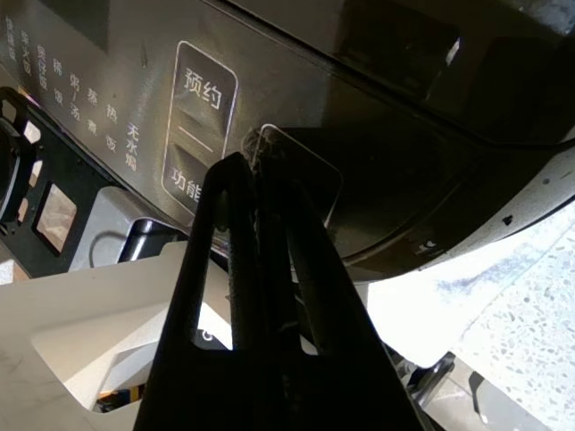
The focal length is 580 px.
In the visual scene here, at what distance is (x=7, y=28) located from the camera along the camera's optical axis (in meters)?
0.193

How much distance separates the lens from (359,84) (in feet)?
0.354

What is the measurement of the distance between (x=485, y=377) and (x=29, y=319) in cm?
26.6

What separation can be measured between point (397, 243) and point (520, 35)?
0.048m

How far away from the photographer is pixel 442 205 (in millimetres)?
111

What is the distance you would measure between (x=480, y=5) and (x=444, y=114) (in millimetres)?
18

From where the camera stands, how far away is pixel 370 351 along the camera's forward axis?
0.083 m

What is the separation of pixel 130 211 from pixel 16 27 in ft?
0.956

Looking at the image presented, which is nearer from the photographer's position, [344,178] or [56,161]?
[344,178]

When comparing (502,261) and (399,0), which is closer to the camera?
(399,0)

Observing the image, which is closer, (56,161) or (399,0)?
(399,0)

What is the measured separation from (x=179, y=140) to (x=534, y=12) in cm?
9.0

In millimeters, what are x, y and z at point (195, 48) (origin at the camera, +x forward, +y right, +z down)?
(131, -22, -39)

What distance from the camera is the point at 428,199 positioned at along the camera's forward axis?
4.39 inches

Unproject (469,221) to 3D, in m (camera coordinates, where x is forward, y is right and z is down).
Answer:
(0.113, 0.033, 0.001)

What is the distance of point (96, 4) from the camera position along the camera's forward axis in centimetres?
14.8

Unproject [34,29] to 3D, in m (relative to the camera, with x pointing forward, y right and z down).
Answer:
(0.178, -0.083, -0.062)

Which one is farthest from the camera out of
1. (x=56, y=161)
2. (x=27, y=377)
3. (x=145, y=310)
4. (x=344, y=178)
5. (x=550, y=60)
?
(x=56, y=161)

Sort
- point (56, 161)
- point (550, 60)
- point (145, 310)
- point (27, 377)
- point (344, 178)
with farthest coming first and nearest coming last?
point (56, 161), point (145, 310), point (27, 377), point (344, 178), point (550, 60)

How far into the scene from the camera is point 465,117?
9.9 cm

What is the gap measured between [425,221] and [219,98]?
0.176ft

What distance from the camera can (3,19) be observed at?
192mm

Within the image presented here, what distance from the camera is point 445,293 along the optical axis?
35.8cm
